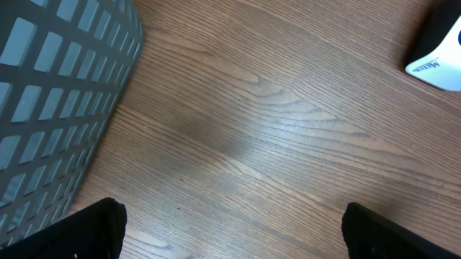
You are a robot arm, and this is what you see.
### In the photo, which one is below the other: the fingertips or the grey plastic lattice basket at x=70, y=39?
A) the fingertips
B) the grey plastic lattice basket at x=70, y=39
A)

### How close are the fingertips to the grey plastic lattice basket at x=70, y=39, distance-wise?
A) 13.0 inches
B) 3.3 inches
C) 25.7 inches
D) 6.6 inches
D)

